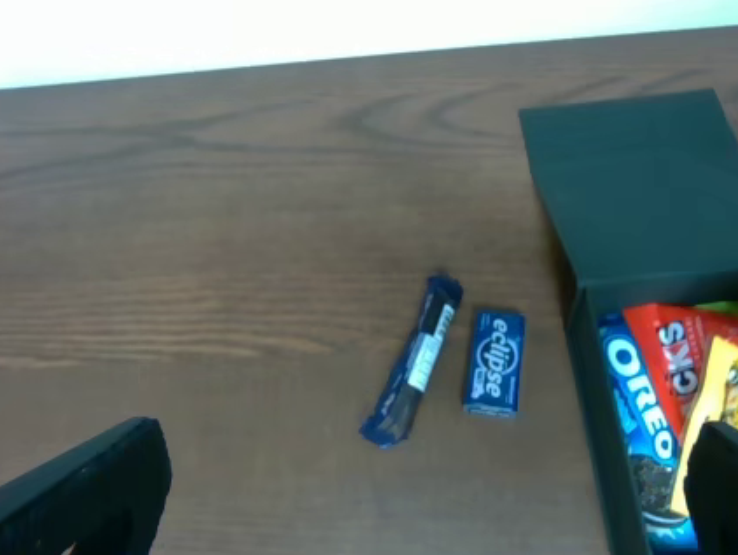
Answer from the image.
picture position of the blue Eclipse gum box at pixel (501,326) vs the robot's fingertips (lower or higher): higher
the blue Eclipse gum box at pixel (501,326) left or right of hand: right
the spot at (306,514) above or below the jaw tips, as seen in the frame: below
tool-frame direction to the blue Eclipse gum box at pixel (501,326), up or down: down
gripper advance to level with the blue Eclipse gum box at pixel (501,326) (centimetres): 30.3
